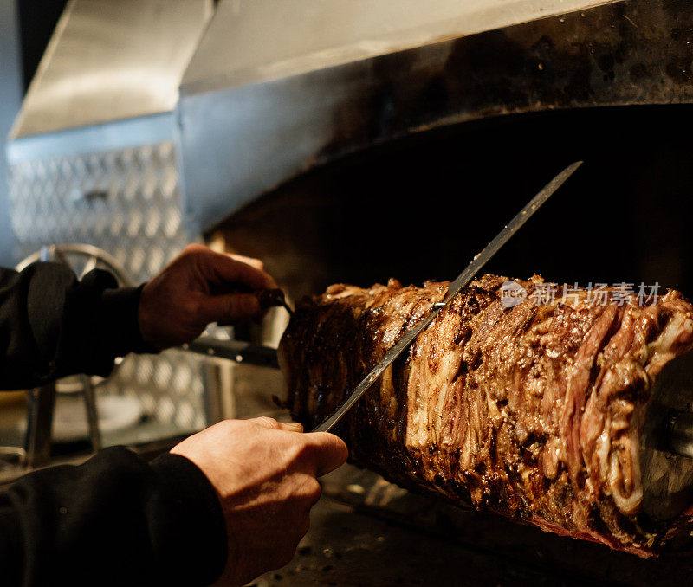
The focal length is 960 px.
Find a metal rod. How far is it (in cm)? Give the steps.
Position in the image: (235, 351)
Edge pixels: (183, 345), (276, 358)
Apparent size = √((276 − 183)² + (358 − 345)²) = 94 px
Physical size ≈ 13.7 cm
Distance = focal length × physical size ÷ apparent size = 960 × 13.7 ÷ 94 = 139.9 cm
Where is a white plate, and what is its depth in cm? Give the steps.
Position in the image: (106, 410)
Edge pixels: (53, 422), (141, 409)
Apparent size = √((141 − 53)² + (422 − 409)²) = 89 px
Physical size ≈ 18.5 cm
Distance = focal length × physical size ÷ apparent size = 960 × 18.5 ÷ 89 = 199.6 cm
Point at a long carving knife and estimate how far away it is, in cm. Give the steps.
Position in the image: (450, 293)
Edge pixels: (318, 431), (578, 161)
Apparent size = √((578 − 318)² + (431 − 161)²) = 375 px
Physical size ≈ 42.0 cm
Distance = focal length × physical size ÷ apparent size = 960 × 42.0 ÷ 375 = 107.5 cm
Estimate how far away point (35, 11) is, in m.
2.505
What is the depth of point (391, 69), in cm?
123.5
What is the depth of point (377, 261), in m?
1.595
